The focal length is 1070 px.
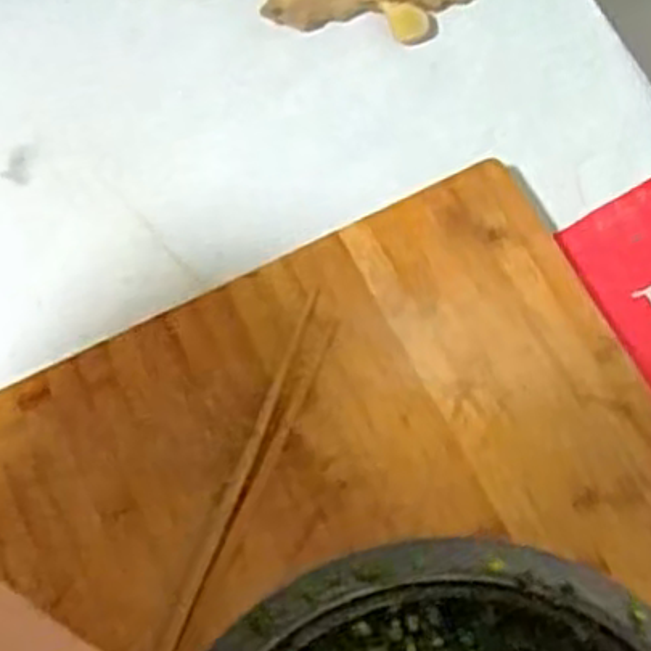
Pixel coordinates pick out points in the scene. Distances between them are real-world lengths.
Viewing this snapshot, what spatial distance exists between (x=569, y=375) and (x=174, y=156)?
0.295 m

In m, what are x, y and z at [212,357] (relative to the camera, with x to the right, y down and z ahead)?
(-0.064, 0.018, 0.623)

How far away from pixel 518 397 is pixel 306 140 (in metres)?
0.227

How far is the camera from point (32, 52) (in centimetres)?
75.0

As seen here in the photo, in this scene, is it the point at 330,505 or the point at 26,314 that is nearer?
the point at 330,505

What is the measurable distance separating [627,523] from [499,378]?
0.105 metres

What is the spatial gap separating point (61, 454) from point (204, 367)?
9.0 cm

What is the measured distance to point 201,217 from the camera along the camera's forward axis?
2.259ft

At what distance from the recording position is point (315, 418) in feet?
1.973

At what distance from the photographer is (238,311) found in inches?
25.02

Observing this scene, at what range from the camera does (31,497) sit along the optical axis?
59.8 cm

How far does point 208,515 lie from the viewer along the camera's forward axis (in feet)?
1.933

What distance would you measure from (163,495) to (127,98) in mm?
280

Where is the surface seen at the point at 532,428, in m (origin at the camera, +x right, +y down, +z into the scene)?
(0.114, 0.057, 0.584)

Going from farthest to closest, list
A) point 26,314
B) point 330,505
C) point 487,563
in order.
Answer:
point 26,314, point 330,505, point 487,563

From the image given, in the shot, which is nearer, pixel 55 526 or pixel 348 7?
pixel 55 526

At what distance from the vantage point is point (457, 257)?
24.68 inches

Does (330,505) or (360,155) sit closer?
(330,505)

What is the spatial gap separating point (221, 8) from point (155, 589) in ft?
1.282

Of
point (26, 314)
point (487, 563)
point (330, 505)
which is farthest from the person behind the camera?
point (26, 314)

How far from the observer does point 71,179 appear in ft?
2.320

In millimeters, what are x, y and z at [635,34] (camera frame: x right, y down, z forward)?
(220, -207, 742)

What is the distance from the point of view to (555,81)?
69.6cm
